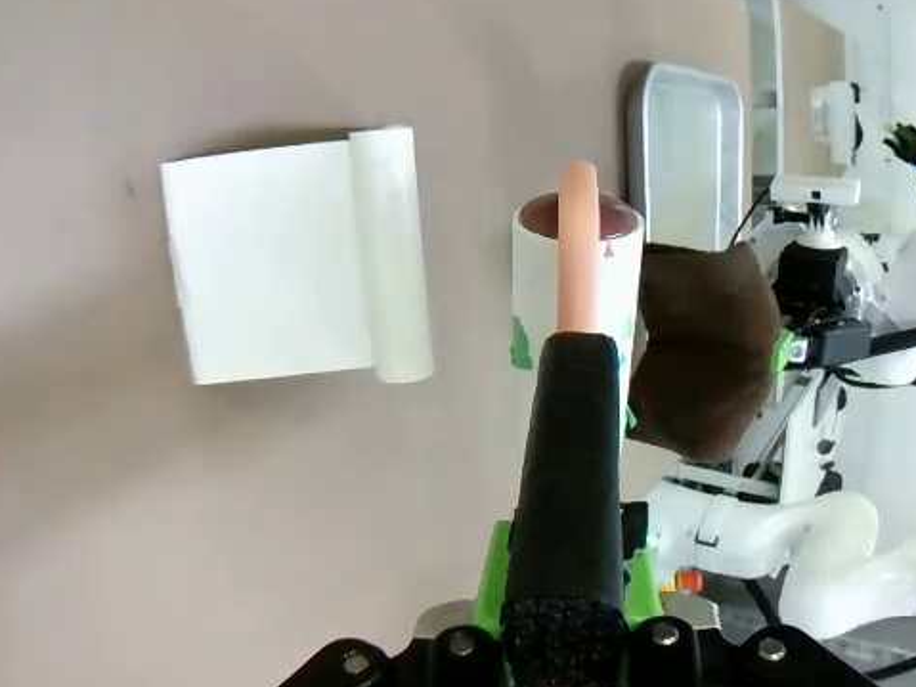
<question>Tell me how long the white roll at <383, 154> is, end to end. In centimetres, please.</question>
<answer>10.5 cm</answer>
